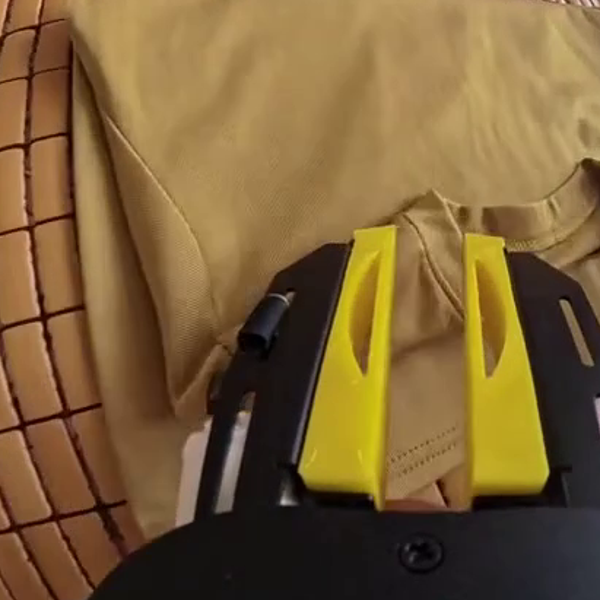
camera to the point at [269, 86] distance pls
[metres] roughly 0.200 m
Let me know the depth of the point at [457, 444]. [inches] roughly 7.5 in
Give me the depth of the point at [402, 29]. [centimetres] roughly 22.5 cm
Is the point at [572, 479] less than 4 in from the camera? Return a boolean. true
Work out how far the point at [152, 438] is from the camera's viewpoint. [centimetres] roughly 16.6 cm
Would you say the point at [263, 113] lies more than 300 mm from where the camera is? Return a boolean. false
